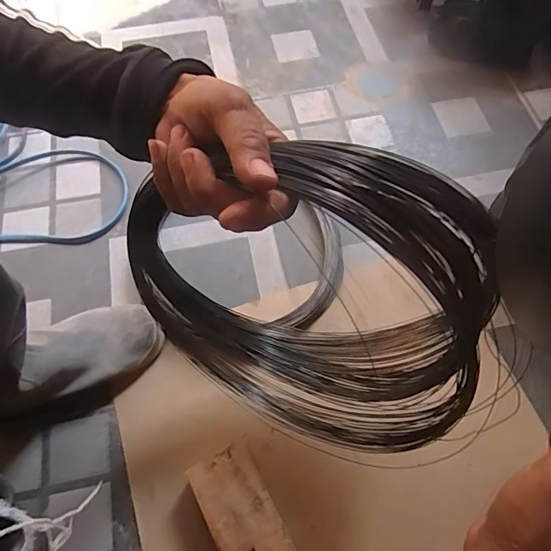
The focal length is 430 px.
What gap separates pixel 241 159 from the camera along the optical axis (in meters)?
0.23

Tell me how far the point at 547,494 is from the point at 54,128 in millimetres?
410

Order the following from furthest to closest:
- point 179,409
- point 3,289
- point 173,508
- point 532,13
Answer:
point 532,13
point 179,409
point 173,508
point 3,289

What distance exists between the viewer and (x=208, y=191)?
0.24m

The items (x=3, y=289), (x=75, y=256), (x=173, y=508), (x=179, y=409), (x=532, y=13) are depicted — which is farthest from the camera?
(x=532, y=13)

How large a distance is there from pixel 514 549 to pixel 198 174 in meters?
0.26

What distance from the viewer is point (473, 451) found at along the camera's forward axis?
534 mm

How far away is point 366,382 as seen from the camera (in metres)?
0.45

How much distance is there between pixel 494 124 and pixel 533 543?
2.389ft

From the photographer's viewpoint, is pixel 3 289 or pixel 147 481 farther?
pixel 147 481

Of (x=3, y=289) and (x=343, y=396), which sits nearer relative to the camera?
(x=3, y=289)

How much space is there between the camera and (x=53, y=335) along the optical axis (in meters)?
0.53

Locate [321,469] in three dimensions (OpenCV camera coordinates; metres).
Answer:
(0.055, 0.230, 0.507)

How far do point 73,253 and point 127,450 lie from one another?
311mm

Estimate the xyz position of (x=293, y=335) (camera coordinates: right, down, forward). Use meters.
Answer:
(0.021, 0.070, 0.498)

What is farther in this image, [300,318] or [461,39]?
[461,39]

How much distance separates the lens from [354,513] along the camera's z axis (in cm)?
48.3

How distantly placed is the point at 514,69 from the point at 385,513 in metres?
0.84

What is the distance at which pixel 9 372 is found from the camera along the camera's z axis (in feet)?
1.45

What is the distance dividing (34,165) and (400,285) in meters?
0.64

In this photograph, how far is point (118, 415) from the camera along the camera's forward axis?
0.55 meters

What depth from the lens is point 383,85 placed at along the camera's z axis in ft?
2.67

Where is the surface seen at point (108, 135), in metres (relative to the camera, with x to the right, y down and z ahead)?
(-0.130, -0.109, 0.334)
